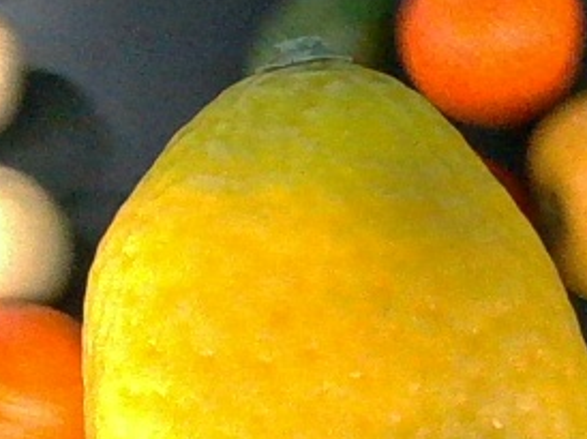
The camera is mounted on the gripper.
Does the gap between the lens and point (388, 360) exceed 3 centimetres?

Yes.

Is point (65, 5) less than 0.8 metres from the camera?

Yes.

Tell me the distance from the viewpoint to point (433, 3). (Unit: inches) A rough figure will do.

Approximately 15 inches.

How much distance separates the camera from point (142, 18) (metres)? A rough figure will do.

Approximately 0.51 metres.

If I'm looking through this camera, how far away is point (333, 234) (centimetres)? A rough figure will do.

Approximately 7 centimetres.

